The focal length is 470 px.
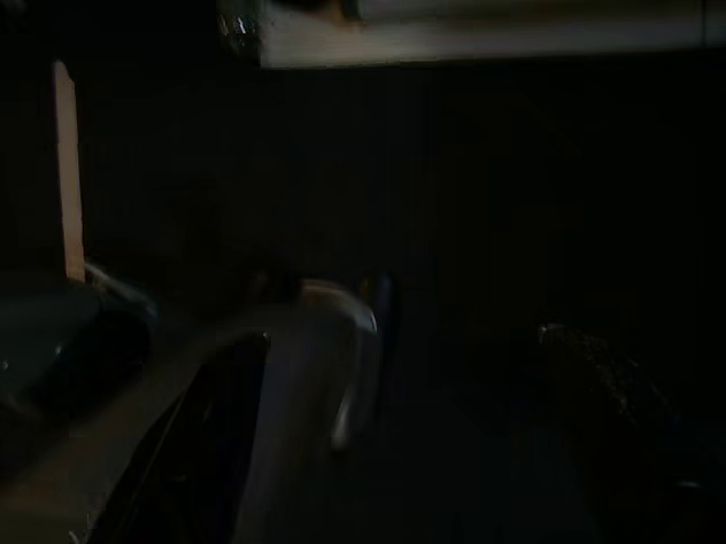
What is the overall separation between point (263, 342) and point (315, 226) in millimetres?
531

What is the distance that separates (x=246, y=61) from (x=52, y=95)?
0.931ft

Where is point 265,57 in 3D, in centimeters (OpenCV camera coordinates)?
(-12.6, -27.8, 59.9)

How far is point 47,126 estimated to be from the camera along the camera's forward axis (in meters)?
0.647

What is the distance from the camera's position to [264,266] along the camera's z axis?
2.131 ft

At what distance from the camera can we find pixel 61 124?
2.129 ft

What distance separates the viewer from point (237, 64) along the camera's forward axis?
606mm

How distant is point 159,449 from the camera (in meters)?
0.071

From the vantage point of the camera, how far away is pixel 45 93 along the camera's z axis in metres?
0.643

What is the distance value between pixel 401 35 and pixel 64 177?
0.505 m

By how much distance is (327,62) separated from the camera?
23.28 inches

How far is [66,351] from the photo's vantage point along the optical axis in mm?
334

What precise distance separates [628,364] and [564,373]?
0.46 inches

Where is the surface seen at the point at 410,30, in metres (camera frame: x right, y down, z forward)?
(0.059, -0.298, 0.570)

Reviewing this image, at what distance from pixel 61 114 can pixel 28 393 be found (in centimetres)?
49.2

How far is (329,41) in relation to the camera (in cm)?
58.4

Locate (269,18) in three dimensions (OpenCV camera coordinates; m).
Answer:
(-0.119, -0.323, 0.588)
